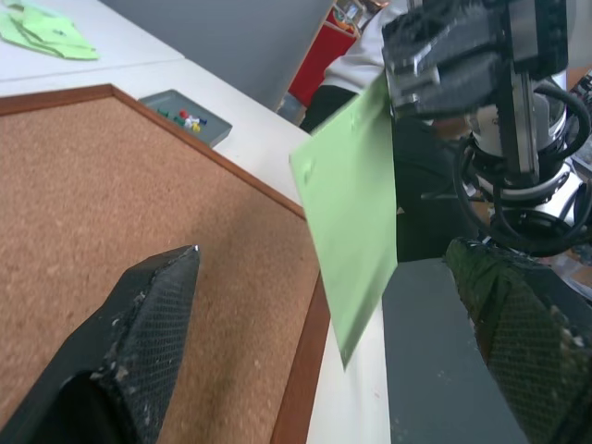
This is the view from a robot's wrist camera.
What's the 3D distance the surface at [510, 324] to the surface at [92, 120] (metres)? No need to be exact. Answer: ~0.34 metres
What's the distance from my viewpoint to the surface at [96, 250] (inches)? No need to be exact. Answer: ~8 inches
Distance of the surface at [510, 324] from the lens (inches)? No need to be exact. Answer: ~3 inches
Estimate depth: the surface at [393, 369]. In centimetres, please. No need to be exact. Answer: ~29 centimetres
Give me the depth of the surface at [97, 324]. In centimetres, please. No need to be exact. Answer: ~6 centimetres
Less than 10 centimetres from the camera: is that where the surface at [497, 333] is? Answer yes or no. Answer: yes
